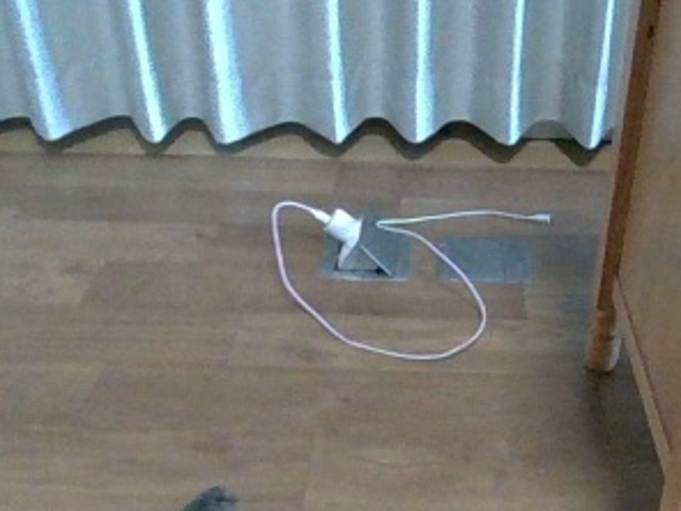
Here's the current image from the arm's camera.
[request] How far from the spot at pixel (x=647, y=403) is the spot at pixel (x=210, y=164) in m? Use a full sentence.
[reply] The 3D distance between the spot at pixel (x=210, y=164) and the spot at pixel (x=647, y=403) comes to 0.93 m.
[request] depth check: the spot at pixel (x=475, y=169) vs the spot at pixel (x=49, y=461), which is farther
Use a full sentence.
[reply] Between the spot at pixel (x=475, y=169) and the spot at pixel (x=49, y=461), the greater distance from the camera belongs to the spot at pixel (x=475, y=169).
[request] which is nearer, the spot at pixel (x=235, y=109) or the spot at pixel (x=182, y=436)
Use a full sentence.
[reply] Of the spot at pixel (x=235, y=109) and the spot at pixel (x=182, y=436), nearest the camera position is the spot at pixel (x=182, y=436).
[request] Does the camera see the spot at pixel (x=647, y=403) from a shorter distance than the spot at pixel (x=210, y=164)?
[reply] Yes
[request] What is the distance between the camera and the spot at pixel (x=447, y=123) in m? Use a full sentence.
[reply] Seen from the camera, the spot at pixel (x=447, y=123) lies at a depth of 1.53 m.
